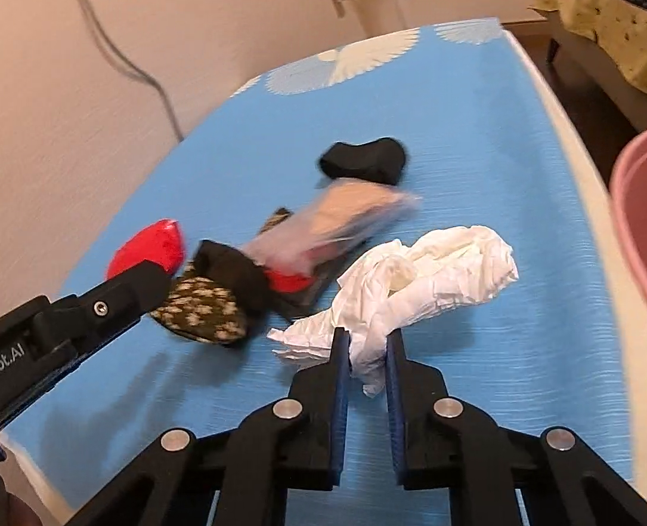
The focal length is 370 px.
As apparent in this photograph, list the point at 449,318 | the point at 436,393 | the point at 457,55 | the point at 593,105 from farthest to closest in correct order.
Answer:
the point at 593,105, the point at 457,55, the point at 449,318, the point at 436,393

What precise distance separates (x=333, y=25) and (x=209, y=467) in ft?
4.219

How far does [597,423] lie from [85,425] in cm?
29.1

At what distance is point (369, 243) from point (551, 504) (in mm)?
172

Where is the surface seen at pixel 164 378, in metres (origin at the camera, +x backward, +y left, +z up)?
(-0.201, 0.098, -0.070)

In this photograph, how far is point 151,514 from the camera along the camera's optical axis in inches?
1.88

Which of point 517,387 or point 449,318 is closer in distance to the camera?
point 517,387

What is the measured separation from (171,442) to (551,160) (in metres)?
0.221

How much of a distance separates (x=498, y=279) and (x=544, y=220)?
0.078 meters

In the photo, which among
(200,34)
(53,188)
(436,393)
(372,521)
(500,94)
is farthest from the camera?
(200,34)

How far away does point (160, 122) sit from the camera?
45.8 cm

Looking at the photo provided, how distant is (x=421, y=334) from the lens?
0.157m

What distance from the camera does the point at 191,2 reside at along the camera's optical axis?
48.2 cm

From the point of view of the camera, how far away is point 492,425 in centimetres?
6.6

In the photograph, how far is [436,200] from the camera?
0.211m

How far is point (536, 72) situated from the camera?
285mm

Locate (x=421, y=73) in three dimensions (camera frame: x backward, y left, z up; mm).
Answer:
(-362, -105, 212)

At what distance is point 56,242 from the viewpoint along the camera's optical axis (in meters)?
0.325

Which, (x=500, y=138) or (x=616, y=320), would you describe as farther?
(x=500, y=138)

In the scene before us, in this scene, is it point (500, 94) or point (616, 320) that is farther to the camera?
point (500, 94)

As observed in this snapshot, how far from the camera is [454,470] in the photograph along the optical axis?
0.201 ft

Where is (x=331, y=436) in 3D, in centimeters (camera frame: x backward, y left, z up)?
(-7.3, -0.1, -3.7)
